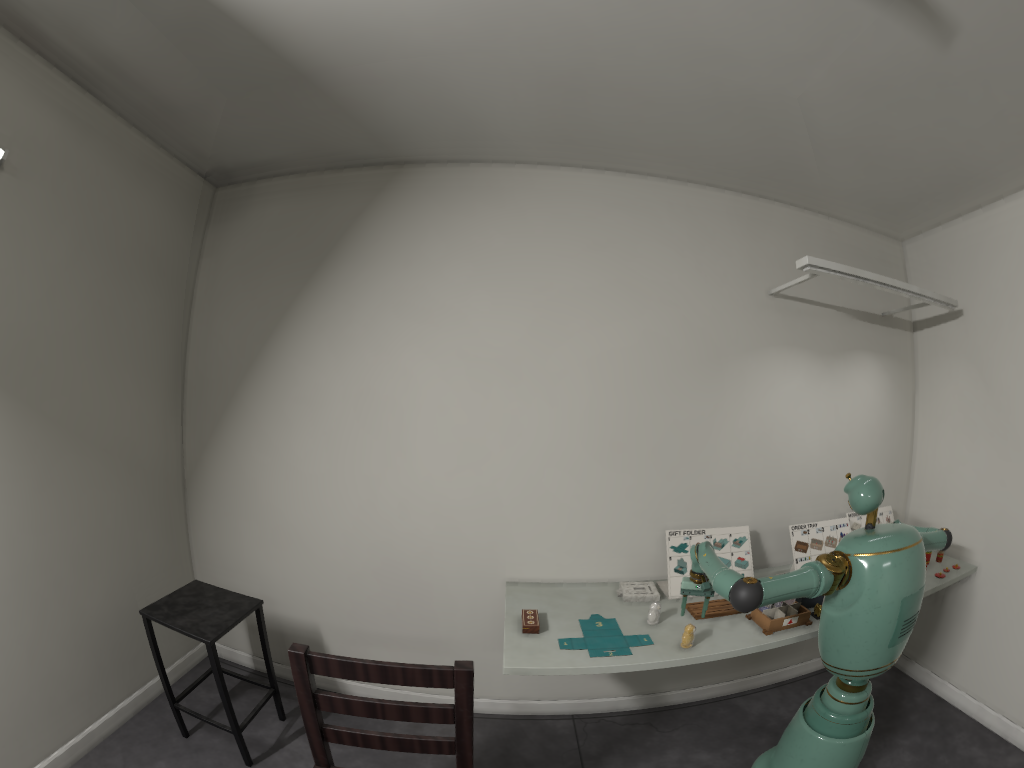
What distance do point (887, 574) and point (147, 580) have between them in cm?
289.4

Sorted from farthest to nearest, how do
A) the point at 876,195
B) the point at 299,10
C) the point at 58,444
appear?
the point at 876,195
the point at 58,444
the point at 299,10

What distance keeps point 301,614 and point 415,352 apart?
1.435 m

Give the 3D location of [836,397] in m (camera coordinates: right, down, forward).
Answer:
(1.696, 0.071, 1.753)

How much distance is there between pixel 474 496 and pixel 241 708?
5.478ft

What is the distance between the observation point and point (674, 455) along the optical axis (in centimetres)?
174.2

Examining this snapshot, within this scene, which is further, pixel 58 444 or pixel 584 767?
pixel 584 767

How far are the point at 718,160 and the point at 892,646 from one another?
6.463 ft

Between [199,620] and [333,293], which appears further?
[333,293]

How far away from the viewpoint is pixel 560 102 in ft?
4.323

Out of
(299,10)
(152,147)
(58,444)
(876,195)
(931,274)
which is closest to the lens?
(299,10)

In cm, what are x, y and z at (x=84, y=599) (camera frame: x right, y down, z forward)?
(-176.0, 88.7, 91.9)

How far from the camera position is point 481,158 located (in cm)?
175.5

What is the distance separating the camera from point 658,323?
1.765 metres

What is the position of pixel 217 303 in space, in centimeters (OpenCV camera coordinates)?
(-150.6, -41.2, 176.7)

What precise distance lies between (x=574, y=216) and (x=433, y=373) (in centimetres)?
93.7

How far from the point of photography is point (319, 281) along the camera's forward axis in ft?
5.809

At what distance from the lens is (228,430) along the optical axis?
174.2cm

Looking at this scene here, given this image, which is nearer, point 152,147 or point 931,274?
point 152,147

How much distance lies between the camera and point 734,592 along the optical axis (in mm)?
859

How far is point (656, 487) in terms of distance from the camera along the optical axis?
173.6 cm

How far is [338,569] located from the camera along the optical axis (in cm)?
171.8

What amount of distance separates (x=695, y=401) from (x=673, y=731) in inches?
64.69
